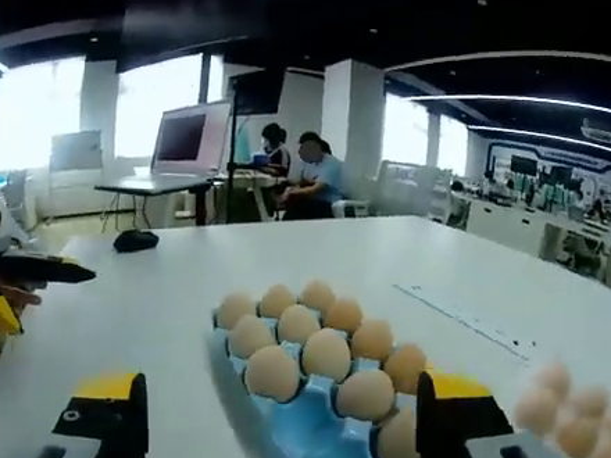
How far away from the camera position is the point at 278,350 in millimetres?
197

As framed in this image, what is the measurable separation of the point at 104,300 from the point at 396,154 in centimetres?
620.4

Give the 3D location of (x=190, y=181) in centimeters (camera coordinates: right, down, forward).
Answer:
(-31.2, -13.4, 75.4)

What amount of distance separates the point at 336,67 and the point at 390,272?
461.1cm

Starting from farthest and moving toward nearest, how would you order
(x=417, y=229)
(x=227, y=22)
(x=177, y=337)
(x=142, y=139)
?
1. (x=142, y=139)
2. (x=417, y=229)
3. (x=227, y=22)
4. (x=177, y=337)

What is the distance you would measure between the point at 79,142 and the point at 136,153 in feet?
3.166

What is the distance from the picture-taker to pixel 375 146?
4650 mm

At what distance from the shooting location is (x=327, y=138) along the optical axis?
464.5 cm

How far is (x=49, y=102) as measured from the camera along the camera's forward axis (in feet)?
9.316

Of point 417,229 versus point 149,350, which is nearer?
point 149,350

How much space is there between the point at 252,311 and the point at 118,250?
15.14 inches

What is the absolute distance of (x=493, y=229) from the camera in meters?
2.237

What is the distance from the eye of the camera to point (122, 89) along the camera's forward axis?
350.0 cm

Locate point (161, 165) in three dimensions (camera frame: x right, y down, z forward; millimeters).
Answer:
(-491, -223, 907)

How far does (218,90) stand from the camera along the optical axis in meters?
4.283

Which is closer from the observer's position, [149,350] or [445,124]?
[149,350]

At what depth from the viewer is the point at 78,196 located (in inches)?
137.40

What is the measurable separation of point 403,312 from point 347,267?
170 mm

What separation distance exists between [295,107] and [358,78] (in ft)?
4.483

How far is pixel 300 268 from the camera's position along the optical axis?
0.512 m

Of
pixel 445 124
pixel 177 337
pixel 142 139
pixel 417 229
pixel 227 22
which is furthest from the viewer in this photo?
pixel 445 124

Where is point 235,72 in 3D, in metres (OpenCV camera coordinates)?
(-1.132, -2.654, 4.342)

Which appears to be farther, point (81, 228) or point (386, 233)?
point (81, 228)
